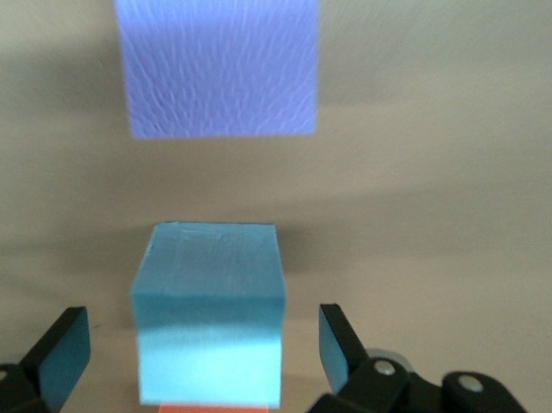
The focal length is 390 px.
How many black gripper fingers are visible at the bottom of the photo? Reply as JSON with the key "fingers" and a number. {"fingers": 2}
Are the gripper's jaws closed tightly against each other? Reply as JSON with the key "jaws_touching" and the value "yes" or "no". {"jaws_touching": "no"}
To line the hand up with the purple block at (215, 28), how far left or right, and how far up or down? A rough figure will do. Depth aside, aligning with the purple block at (215, 28) needs a move of 6 millimetres right and 106 millimetres up.
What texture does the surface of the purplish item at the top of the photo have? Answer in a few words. wrinkled, leather-like
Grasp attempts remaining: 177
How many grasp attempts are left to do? There are 177 grasp attempts remaining.
